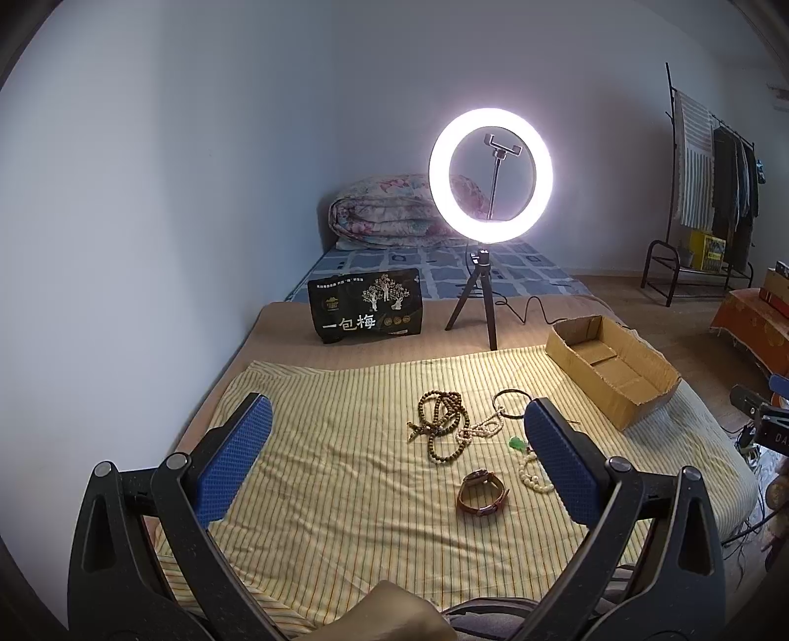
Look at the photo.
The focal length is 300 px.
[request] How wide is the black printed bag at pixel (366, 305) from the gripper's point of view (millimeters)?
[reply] approx. 128 millimeters
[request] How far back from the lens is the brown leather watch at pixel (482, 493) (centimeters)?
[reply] approx. 32.0 centimeters
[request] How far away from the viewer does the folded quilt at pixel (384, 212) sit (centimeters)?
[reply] approx. 131.1 centimeters
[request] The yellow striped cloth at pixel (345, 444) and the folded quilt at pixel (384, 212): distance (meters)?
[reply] approx. 1.107 meters
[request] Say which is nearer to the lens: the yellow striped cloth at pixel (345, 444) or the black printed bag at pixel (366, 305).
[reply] the yellow striped cloth
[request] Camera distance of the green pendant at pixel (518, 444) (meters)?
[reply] approx. 0.382 meters
